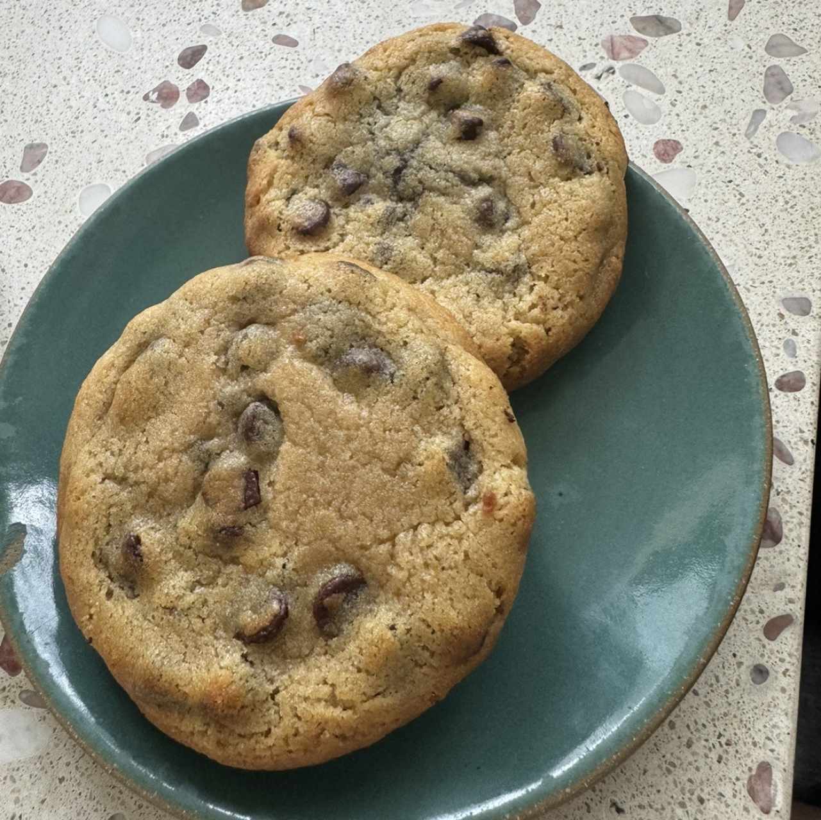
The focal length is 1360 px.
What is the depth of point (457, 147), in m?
0.304
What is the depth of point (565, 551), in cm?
29.2
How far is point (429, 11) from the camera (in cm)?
38.1
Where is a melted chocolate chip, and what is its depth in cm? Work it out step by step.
Pixel: (368, 361)
Opposite edges: (341, 355), (396, 368)
Size in pixels = √((396 − 341)² + (368 − 355)²) = 57 px
True size ≈ 1.1 cm
Depth = focal length × true size ÷ size in pixels = 1360 × 1.1 ÷ 57 = 26.2 cm
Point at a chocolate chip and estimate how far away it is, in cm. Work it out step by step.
Pixel: (335, 589)
Opposite edges: (313, 619), (356, 569)
Size in pixels = √((356 − 313)² + (619 − 569)²) = 66 px
True size ≈ 1.3 cm
Depth = focal length × true size ÷ size in pixels = 1360 × 1.3 ÷ 66 = 26.8 cm
